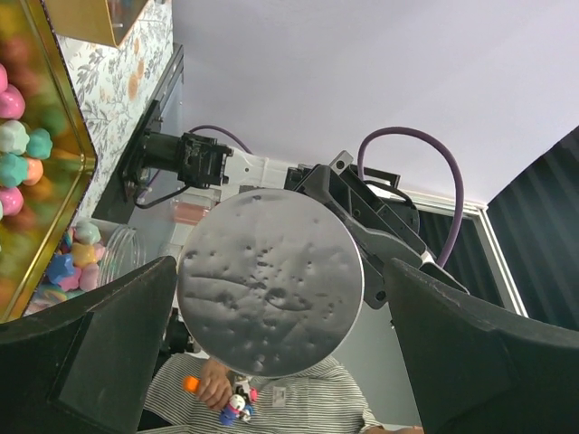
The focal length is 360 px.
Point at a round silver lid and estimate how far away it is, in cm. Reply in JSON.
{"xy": [270, 289], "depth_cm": 15.1}
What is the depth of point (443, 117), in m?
0.849
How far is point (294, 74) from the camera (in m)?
0.785
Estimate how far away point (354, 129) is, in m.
0.895
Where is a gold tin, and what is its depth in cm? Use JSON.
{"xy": [31, 234], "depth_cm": 26.3}
